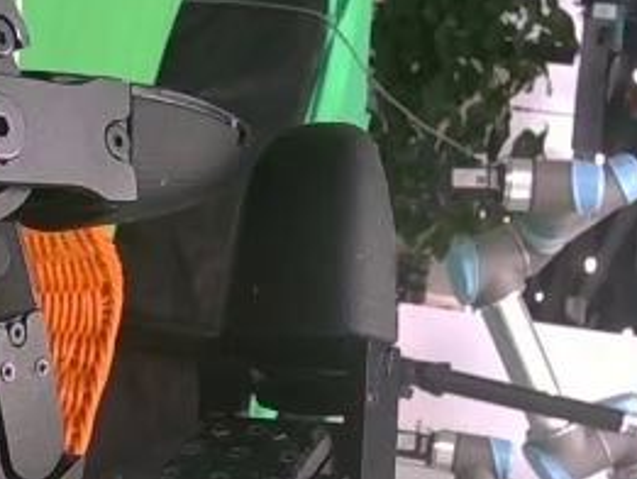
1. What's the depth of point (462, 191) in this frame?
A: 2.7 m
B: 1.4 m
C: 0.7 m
B: 1.4 m
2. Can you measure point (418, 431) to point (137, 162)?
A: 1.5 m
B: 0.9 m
A: 1.5 m
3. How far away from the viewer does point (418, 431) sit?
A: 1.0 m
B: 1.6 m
B: 1.6 m
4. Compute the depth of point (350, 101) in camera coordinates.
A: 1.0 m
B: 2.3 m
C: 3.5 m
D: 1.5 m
D: 1.5 m
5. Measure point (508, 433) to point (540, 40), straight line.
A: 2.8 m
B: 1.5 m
A: 2.8 m
